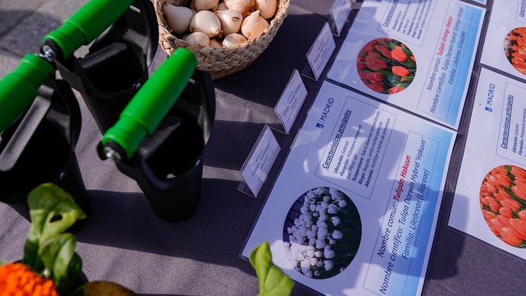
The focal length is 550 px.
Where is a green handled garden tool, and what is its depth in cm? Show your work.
Position in the image: (166, 137)
Edge pixels: (155, 212), (178, 49)
Apparent span = √((178 - 155)² + (212 - 49)²) = 165 px
Physical span ≈ 18.5 cm
Distance from the camera = focal length · physical span / apparent span = 550 · 18.5 / 165 = 61.7 cm
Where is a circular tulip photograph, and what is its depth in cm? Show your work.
Position in the image: (321, 232)
Edge pixels: (312, 278), (331, 187)
Apparent span = √((331 - 312)² + (278 - 187)²) = 93 px
Physical span ≈ 12.0 cm
Distance from the camera = focal length · physical span / apparent span = 550 · 12.0 / 93 = 71.0 cm
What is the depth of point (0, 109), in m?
0.530
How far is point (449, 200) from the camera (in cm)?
75.3
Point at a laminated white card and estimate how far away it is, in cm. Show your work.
Position in the image: (411, 49)
Edge pixels: (354, 18), (469, 81)
Apparent span = √((469 - 354)² + (81 - 18)²) = 131 px
Physical span ≈ 21.7 cm
Distance from the camera = focal length · physical span / apparent span = 550 · 21.7 / 131 = 91.1 cm
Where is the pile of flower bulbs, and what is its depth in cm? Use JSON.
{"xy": [227, 8], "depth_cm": 84.2}
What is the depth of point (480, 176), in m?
0.775
